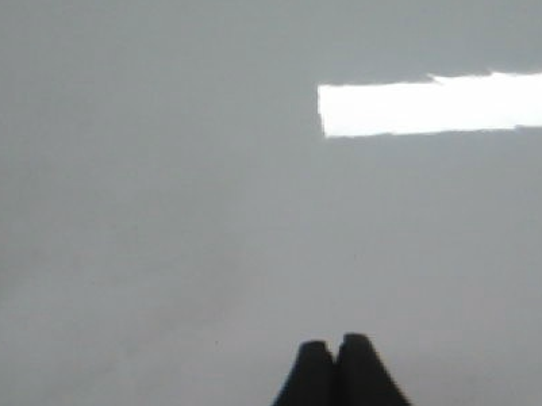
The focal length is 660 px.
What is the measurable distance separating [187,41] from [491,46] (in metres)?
0.139

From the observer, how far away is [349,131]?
0.282 metres

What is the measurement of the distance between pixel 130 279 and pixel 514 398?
16.0 cm

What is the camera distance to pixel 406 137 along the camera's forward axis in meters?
0.274

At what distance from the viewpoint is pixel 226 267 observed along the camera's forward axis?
277 millimetres

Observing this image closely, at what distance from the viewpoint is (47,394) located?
27.9 cm

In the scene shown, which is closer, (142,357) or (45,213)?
(142,357)

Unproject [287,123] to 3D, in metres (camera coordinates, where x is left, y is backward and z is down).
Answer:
(-0.007, -0.290, -0.035)

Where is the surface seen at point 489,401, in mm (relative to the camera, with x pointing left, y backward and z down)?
(-79, -234, 72)

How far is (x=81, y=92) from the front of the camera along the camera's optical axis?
32.2 cm

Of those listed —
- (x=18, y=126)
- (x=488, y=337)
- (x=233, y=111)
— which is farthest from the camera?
(x=18, y=126)

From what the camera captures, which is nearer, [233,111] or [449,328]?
[449,328]

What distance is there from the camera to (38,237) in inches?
11.96

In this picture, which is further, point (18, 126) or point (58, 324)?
point (18, 126)

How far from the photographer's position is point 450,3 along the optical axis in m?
0.289

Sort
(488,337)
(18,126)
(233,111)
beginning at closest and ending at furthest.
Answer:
(488,337) → (233,111) → (18,126)

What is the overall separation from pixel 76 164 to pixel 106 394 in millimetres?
104

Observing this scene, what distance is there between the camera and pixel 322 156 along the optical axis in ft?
0.923

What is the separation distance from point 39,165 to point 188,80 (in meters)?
0.078

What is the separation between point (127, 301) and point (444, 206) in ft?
0.447

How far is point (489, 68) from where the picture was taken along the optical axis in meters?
0.275

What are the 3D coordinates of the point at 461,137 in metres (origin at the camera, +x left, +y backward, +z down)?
(-0.079, -0.268, -0.027)

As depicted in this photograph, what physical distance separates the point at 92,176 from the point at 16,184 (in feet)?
0.119
